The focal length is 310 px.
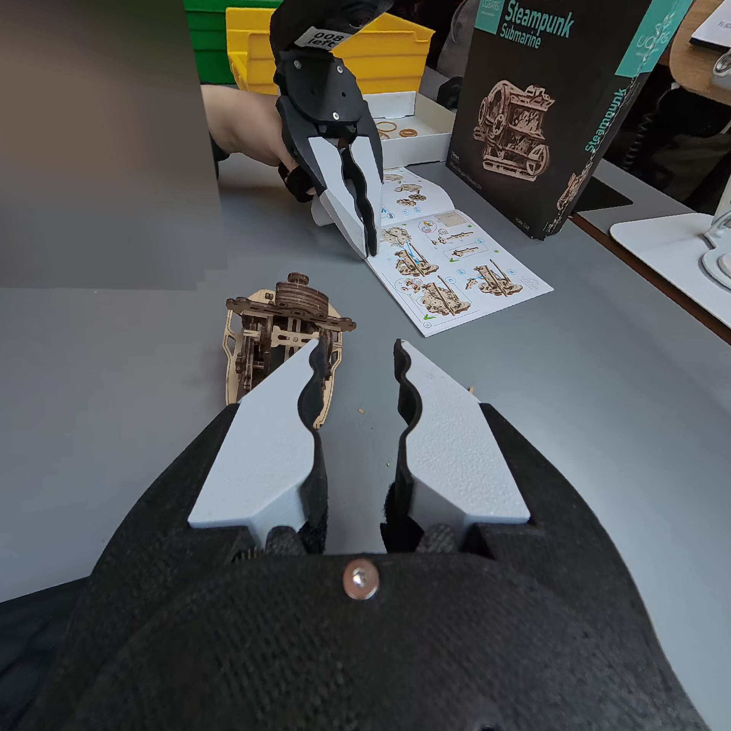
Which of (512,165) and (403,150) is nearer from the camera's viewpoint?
(512,165)

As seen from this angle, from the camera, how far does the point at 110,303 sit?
0.247 meters

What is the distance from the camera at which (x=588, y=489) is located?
178mm

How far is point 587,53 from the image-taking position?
0.235 meters

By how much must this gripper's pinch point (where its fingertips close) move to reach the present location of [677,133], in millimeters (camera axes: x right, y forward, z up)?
(1738, 1556, 1282)

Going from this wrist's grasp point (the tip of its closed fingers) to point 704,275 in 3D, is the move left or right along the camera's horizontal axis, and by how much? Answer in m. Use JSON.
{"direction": "right", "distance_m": 0.334}

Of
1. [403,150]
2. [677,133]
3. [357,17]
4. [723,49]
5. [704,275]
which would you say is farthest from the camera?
[677,133]

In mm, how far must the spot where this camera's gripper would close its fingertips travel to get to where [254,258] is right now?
191

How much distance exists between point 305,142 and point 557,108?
22.0cm

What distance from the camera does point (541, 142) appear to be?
0.948ft

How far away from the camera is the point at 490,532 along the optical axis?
60 millimetres

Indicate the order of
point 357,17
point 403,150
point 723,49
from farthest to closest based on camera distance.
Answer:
point 403,150 > point 723,49 > point 357,17

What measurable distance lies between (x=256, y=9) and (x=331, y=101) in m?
0.481

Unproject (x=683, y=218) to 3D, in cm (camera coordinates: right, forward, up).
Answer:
(37.8, 36.4, 17.4)

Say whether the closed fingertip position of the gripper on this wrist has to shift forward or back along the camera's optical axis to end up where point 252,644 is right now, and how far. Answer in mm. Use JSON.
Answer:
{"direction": "back", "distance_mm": 110}

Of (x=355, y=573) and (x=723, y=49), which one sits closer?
(x=355, y=573)

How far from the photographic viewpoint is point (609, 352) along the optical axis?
241 mm

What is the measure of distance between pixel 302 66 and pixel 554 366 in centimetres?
30.6

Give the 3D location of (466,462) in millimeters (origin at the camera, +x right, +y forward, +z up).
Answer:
(25, 75, -24)

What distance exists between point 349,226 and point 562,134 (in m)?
0.203

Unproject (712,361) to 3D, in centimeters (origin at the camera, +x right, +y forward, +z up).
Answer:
(27.3, 24.1, 0.3)

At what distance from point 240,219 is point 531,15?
31.9cm

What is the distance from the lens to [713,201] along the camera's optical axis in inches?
66.84

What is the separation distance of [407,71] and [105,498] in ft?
2.193

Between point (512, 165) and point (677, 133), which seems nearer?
point (512, 165)

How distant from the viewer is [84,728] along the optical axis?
3.7 cm

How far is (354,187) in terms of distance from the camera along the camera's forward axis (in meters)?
0.290
